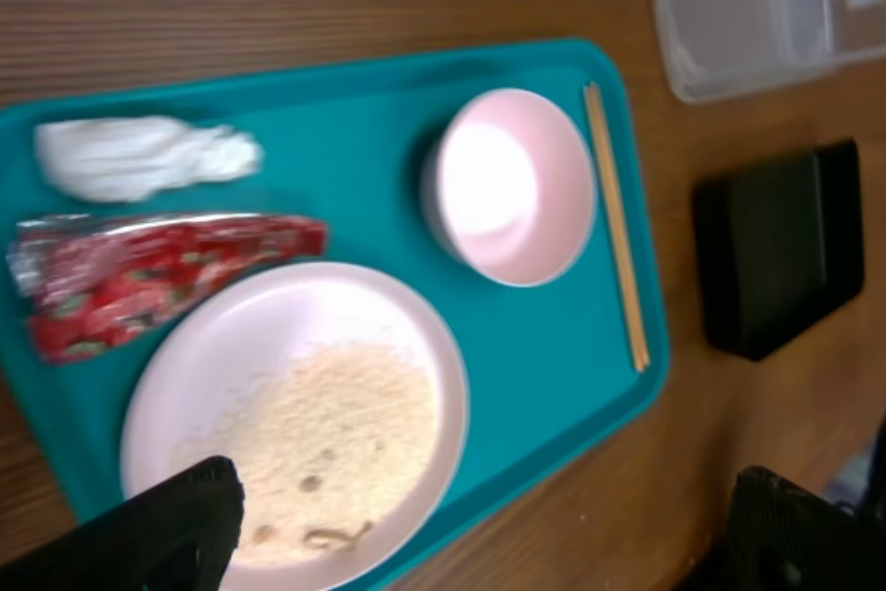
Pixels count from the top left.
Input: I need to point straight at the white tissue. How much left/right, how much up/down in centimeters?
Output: 16.0 centimeters left, then 2.6 centimeters up
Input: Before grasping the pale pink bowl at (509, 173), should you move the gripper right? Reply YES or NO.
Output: YES
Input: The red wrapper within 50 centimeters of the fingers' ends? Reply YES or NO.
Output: YES
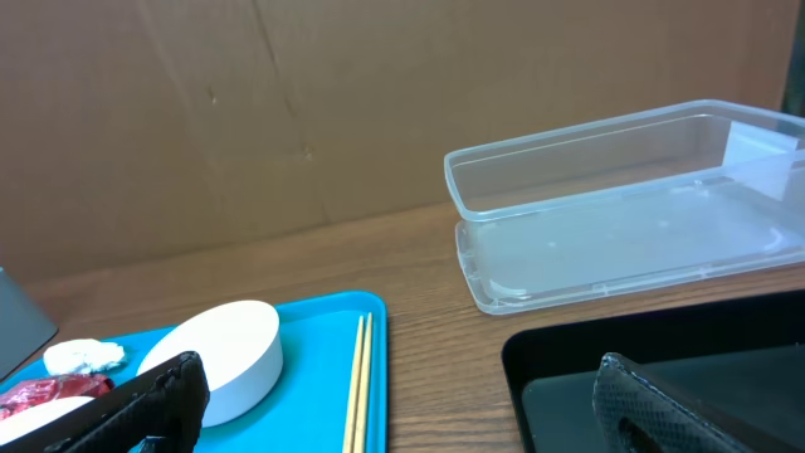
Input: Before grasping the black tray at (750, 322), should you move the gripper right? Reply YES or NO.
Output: YES
